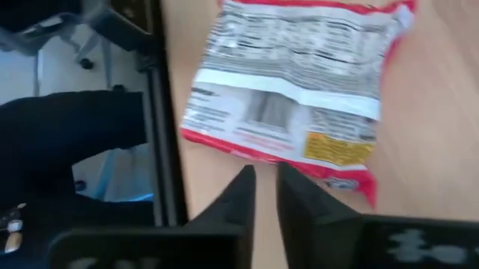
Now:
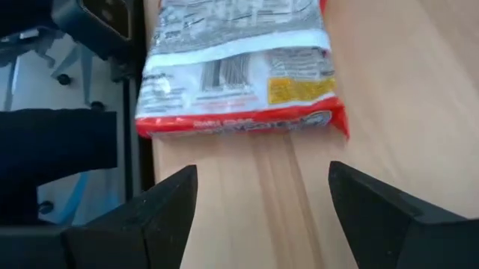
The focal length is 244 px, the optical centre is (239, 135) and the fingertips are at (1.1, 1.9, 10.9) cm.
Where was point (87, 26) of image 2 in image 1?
[113, 24]
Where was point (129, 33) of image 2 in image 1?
[149, 27]
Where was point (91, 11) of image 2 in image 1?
[116, 11]
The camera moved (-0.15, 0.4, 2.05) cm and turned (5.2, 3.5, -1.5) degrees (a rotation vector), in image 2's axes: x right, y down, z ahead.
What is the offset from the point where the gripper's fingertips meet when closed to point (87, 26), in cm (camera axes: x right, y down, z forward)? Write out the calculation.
Same point in image 1: (113, 24)
Lens distortion: small
Corrected for the turn = (113, 24) rotated by (-5.2, -3.5, 1.5) degrees = (101, 43)
Parallax in y = 43 - 26 = 17 px
Pixels from centre = 43 - 135 = -92 px
Depth = (focal length × move down - pixels from centre × move ahead) / parallax = (244 × 0.4 - (-92) × 2.05) / 17 = (97.6 - (-188.6)) / 17 = 286.2 / 17 = 16.8 cm
Right of the camera ≈ -10.6 cm
Down from the camera ≈ -7.6 cm
From the fingertips = (right, down, depth) - fingertips = (-10.6, -7.6, 16.8) - (1.1, 1.9, 10.9) = (-11.7, -9.5, 5.9) cm
Would the fingertips close on that exact spot? no
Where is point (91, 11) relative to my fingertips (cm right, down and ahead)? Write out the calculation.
Same point in image 1: (116, 11)
Lens distortion: small
Corrected for the turn = (116, 11) rotated by (-5.2, -3.5, 1.5) degrees = (105, 31)
Parallax in y = 31 - 11 = 20 px
Pixels from centre = 31 - 135 = -104 px
Depth = (focal length × move down - pixels from centre × move ahead) / parallax = (244 × 0.4 - (-104) × 2.05) / 20 = (97.6 - (-213.2)) / 20 = 310.8 / 20 = 15.5 cm
Right of the camera ≈ -9.5 cm
Down from the camera ≈ -7.9 cm
From the fingertips = (right, down, depth) - fingertips = (-9.5, -7.9, 15.5) - (1.1, 1.9, 10.9) = (-10.6, -9.8, 4.6) cm
Would the fingertips close on that exact spot? no
